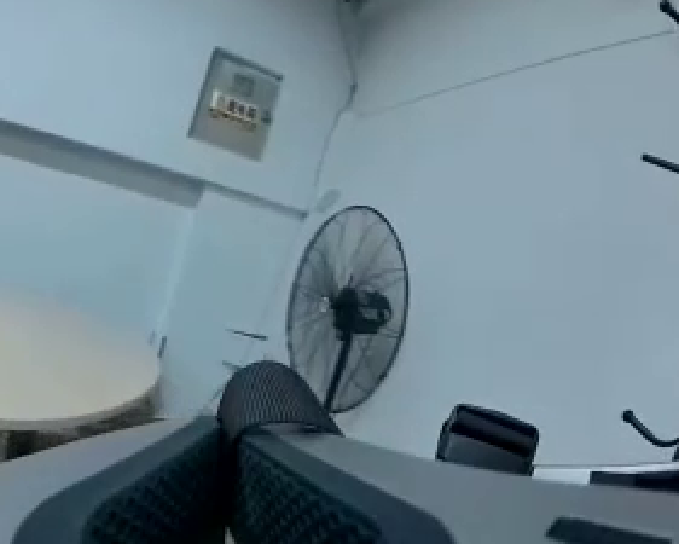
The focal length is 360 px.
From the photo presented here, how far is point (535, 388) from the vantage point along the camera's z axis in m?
1.230

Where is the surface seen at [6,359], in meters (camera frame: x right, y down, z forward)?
(-0.796, 0.244, 0.646)

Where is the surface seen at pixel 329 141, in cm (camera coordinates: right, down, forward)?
(-3.8, -86.6, 238.1)

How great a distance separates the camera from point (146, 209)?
6.044 ft

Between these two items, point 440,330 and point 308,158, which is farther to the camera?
point 308,158

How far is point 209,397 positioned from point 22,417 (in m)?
1.814

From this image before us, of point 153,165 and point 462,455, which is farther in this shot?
point 153,165

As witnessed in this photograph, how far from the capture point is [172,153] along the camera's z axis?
1.833m

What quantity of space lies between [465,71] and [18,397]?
2.146 metres

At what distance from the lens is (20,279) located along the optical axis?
146.5 cm

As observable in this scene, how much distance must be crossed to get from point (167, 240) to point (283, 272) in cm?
78.1

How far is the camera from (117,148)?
64.68 inches

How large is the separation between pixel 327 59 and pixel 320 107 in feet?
1.224

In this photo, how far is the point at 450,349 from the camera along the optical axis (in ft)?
5.025

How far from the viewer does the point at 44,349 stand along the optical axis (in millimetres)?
794

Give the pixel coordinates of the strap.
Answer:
[271, 395]

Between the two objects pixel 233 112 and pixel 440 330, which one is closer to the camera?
pixel 440 330

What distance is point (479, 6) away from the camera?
1.664 meters
